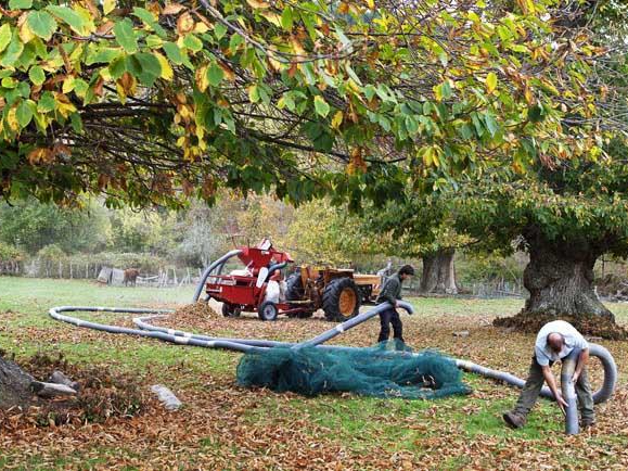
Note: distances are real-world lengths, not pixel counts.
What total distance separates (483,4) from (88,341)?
326 inches

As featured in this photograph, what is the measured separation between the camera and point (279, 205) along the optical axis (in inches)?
1690

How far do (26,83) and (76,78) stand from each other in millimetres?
278

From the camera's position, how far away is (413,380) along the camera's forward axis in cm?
790

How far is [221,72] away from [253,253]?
13554mm

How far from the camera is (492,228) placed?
1459 cm

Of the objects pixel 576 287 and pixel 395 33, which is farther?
pixel 576 287

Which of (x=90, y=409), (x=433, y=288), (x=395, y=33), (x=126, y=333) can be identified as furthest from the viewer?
(x=433, y=288)

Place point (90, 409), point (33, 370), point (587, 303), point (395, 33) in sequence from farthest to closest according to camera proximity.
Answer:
point (587, 303) → point (33, 370) → point (90, 409) → point (395, 33)

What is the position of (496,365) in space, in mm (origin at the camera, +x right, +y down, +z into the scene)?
(2500, 1779, 10208)

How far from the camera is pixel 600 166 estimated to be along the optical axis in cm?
1219

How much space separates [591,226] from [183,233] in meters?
33.1

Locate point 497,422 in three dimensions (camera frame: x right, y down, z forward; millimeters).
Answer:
(1626, 1661, 6600)

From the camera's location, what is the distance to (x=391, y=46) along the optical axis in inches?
195

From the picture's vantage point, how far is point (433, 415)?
6.76 meters

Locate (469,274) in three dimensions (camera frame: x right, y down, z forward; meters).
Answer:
(8.83, 2.19, 42.34)

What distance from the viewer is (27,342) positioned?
1082 cm

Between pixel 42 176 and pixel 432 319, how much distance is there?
14.6 meters

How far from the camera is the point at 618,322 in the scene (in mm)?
20042

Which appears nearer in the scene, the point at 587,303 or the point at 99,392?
the point at 99,392

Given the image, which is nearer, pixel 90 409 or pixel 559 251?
pixel 90 409

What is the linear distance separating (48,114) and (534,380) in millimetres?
4665

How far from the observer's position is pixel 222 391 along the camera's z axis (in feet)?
24.7
